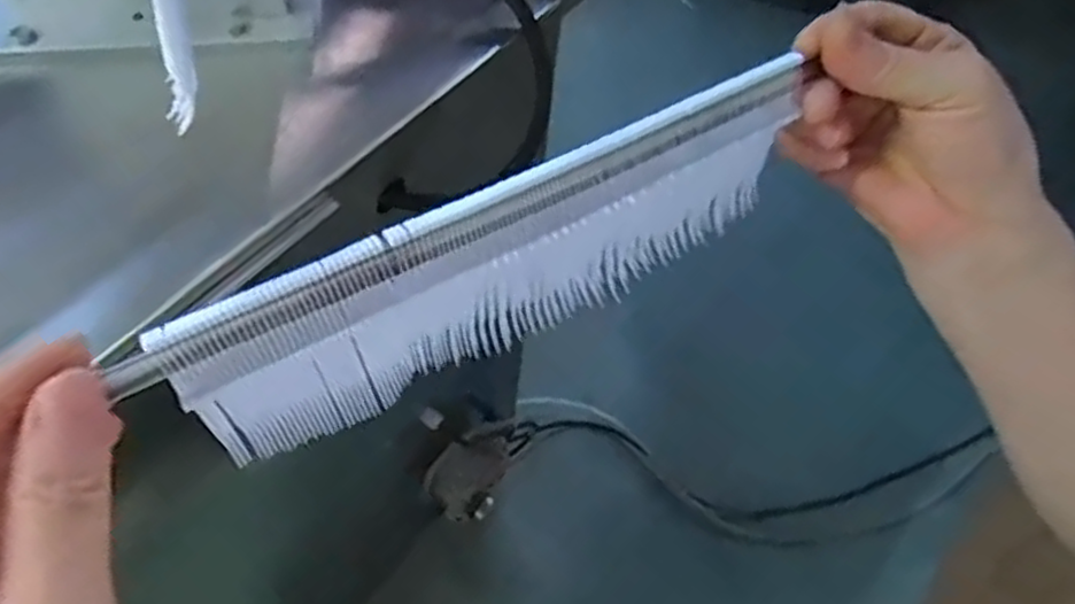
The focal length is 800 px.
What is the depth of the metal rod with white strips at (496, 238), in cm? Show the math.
Edge pixels: (110, 399), (795, 100)
True span ≈ 24.6 cm
Span in the image = sqrt((795 - 110)^2 + (399 - 100)^2) = 747 px
Depth = focal length * true span / span in the image = 800 * 24.6 / 747 = 26.3 cm
